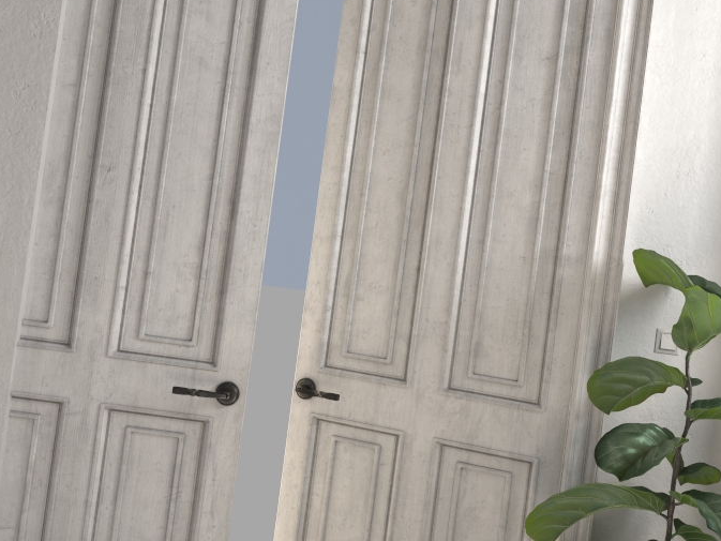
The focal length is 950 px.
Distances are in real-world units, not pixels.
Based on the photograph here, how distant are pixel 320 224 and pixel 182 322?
2.21 ft

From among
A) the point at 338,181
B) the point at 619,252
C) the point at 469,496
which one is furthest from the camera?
the point at 338,181

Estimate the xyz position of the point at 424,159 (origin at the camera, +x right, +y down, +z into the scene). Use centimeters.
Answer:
(23, -41, 344)

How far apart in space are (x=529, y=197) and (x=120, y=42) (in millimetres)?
1495

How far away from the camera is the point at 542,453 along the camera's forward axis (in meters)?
3.19

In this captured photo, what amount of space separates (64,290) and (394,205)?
1195 mm

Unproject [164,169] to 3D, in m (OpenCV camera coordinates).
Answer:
(-0.66, -0.34, 3.22)

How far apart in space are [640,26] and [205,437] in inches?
78.8

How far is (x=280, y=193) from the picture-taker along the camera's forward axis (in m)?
44.6

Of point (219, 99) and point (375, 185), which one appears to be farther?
point (375, 185)

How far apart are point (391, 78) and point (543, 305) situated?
1.01 m

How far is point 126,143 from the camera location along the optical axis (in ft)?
10.5

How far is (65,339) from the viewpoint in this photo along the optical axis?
3235 mm

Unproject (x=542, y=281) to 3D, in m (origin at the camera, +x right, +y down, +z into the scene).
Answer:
(0.62, 0.04, 3.24)

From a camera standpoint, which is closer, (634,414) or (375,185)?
(634,414)

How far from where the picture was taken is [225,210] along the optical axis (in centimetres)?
322

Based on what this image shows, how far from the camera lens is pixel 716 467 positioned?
3.14 metres

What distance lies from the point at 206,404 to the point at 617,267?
1.44 m

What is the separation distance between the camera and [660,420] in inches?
124

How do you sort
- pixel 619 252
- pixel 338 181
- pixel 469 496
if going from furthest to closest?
pixel 338 181
pixel 469 496
pixel 619 252

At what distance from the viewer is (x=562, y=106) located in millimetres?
3240

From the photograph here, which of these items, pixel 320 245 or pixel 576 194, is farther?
pixel 320 245

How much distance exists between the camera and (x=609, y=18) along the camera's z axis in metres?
3.17
